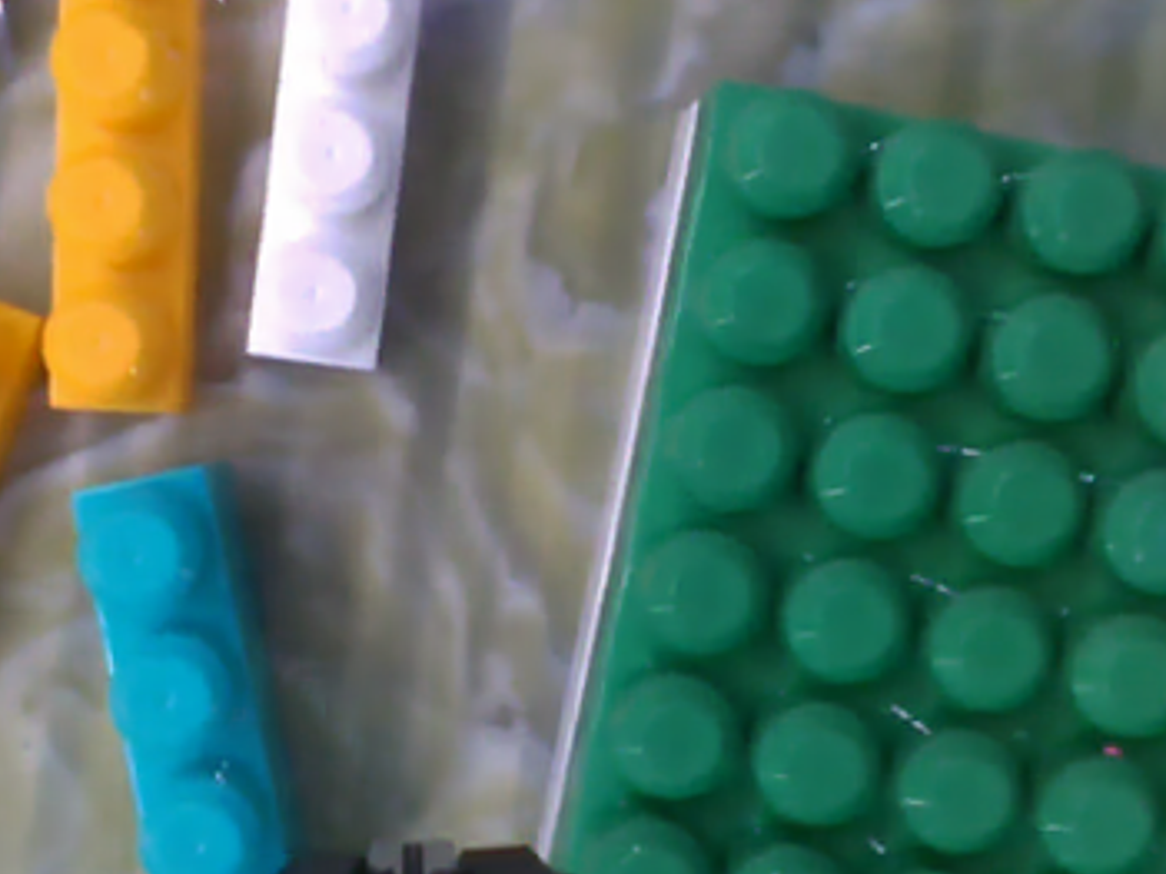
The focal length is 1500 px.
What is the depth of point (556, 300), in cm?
38.0
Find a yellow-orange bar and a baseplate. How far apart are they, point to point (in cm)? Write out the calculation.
Yellow-orange bar: at (124, 58), depth: about 33.6 cm
Baseplate: at (1041, 649), depth: about 32.4 cm
Gap across the image: about 23.9 cm
Depth gap = 33.6 - 32.4 = 1.2 cm
Total distance = sqrt(gap across the image^2 + depth gap^2) = sqrt(23.9^2 + 1.2^2) = 23.9 cm
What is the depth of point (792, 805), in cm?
32.5
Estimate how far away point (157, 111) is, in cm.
34.3
